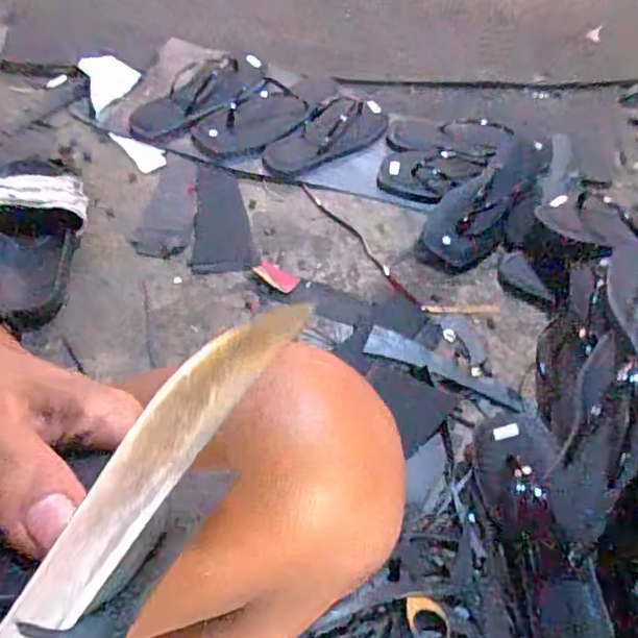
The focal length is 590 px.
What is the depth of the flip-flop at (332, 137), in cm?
91.6
